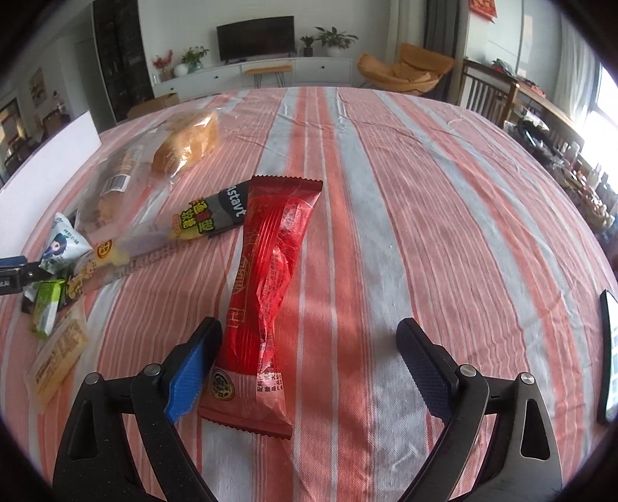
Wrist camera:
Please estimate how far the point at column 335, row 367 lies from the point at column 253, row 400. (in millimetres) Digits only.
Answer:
45
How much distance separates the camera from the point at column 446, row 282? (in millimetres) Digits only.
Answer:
134
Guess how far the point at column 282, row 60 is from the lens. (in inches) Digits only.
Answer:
75.8
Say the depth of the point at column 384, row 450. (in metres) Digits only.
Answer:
0.078
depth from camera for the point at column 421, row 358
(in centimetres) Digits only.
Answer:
8.1
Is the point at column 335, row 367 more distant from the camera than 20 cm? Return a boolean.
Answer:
false
